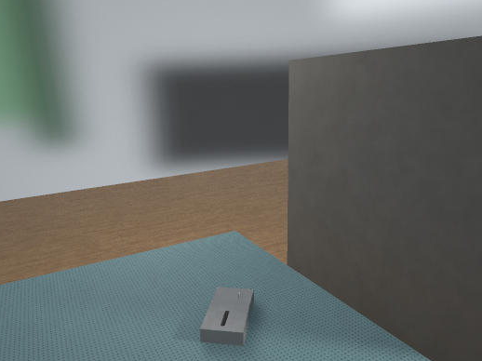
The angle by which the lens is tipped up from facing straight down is 76°.
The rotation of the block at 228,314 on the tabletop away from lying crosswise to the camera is 81°.
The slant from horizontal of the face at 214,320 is 0°.
